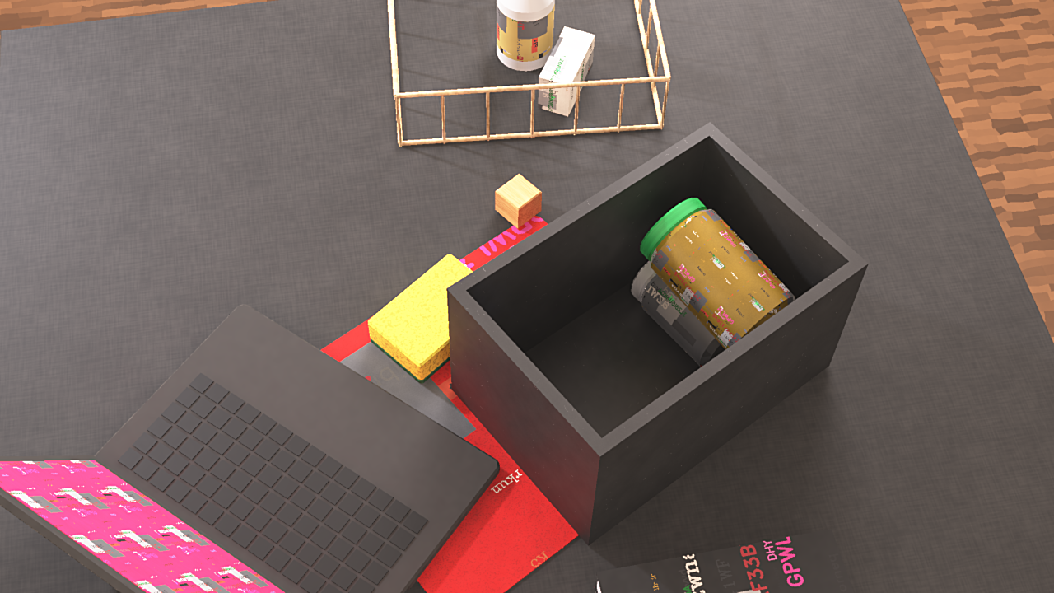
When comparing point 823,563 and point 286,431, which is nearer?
point 823,563

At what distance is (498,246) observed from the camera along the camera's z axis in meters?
1.41

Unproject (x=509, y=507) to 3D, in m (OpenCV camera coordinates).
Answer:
(-0.016, 0.188, 1.246)

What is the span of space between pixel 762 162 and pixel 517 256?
0.40 meters

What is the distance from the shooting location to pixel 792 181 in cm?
146.1

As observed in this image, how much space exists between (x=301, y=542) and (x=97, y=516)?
0.588 feet

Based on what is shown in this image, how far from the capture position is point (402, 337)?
130.3 cm

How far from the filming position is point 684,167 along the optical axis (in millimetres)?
1281

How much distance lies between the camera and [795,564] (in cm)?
118.9

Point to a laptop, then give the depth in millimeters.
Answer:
(257,478), 1244 millimeters

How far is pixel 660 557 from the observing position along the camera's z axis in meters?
1.22

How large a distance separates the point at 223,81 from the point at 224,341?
0.34 metres

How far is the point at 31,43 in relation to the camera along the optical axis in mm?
1551

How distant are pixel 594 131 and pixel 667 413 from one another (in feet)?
1.50

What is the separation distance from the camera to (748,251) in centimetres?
123.6

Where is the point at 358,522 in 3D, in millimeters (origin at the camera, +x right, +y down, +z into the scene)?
(-147, 198, 1222)

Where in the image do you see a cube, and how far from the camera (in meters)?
(518, 201), 1.396 meters

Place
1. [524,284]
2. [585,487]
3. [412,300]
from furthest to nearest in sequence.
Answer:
[412,300]
[524,284]
[585,487]
